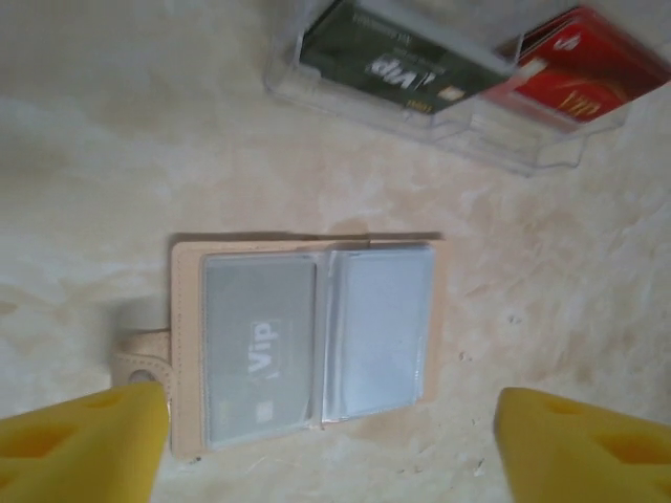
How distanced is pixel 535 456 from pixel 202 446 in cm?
16.7

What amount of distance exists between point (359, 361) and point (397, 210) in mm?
87

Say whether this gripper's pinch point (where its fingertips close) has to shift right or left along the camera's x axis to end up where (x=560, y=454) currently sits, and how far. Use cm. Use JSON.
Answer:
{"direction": "right", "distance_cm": 3.9}

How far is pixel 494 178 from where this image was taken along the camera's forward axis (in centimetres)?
26.7

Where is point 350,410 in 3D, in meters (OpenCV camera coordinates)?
(0.012, 0.086, 0.229)

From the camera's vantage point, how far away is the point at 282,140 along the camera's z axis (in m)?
0.197

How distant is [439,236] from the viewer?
0.833 ft

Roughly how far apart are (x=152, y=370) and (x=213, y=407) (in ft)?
0.123

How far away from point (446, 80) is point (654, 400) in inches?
17.35

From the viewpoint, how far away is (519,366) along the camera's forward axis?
0.309 metres

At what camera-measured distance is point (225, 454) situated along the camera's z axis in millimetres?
207

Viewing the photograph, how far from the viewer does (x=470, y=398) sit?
0.288 meters

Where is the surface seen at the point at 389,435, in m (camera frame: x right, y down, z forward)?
(0.038, 0.113, 0.257)

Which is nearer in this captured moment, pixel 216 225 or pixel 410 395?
pixel 216 225

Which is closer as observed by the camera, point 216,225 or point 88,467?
point 88,467

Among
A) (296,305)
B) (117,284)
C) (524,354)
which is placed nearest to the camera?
(117,284)

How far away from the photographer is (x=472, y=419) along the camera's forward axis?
0.962 feet

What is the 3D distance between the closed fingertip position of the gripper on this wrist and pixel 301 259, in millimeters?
116

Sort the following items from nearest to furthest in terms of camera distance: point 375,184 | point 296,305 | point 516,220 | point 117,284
1. point 117,284
2. point 296,305
3. point 375,184
4. point 516,220

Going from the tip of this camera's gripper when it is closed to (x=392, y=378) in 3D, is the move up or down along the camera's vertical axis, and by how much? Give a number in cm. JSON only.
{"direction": "down", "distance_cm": 3.8}

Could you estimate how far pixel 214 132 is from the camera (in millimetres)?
181

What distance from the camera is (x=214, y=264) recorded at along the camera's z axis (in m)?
0.189

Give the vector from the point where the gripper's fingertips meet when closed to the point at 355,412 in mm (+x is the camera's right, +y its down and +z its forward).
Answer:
(15, 54, 138)

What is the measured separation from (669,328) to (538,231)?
0.828ft

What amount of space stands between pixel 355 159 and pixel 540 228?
0.537 ft

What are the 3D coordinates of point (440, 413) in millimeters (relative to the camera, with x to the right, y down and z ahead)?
(76, 107, 276)

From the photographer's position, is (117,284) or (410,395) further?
(410,395)
